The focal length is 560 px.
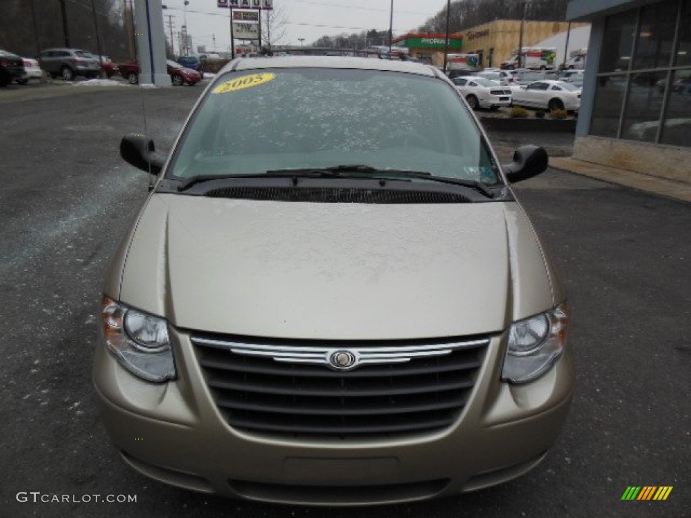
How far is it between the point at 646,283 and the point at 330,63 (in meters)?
3.51

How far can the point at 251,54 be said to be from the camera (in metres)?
4.37

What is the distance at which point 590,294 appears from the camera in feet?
15.7

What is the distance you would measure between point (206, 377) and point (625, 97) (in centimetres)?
1202

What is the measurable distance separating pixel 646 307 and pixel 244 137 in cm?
353

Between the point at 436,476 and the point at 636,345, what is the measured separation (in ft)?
8.65

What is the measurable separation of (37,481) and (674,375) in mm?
3565

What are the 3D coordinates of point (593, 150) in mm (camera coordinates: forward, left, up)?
(12555, -5566, 2446)

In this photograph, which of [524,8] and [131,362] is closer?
[131,362]

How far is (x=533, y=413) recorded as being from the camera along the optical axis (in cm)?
197

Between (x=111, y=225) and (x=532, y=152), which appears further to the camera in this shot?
(x=111, y=225)

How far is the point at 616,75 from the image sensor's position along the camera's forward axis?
38.9 ft

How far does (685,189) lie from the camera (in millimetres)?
9367

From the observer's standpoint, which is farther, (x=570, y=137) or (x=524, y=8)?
(x=524, y=8)

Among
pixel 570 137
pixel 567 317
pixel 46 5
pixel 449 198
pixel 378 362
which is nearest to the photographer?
pixel 378 362

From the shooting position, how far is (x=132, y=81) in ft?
115

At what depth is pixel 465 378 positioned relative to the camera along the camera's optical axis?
1916 millimetres

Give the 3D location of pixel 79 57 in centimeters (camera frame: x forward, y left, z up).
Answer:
(3381, 1605, 1218)

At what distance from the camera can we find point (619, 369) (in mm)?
3547

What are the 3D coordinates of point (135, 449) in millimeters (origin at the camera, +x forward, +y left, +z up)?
(1944, 728, -663)

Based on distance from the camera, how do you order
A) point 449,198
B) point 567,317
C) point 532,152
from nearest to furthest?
point 567,317
point 449,198
point 532,152

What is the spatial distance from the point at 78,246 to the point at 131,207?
5.23 feet

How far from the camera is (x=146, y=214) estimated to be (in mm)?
2508
